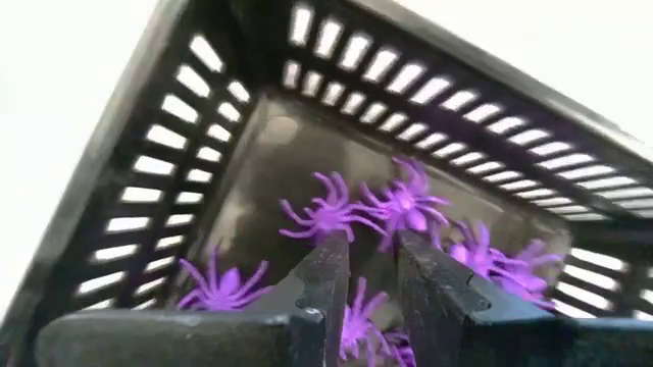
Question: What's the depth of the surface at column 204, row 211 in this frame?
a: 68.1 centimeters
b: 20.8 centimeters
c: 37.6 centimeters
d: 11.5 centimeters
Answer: d

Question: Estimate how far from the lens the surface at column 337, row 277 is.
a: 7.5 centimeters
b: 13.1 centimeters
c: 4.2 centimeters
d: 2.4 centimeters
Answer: a

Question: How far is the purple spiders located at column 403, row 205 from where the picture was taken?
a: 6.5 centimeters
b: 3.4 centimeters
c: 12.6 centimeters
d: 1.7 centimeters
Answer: c

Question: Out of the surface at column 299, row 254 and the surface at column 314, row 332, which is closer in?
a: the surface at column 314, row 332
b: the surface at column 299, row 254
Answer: a

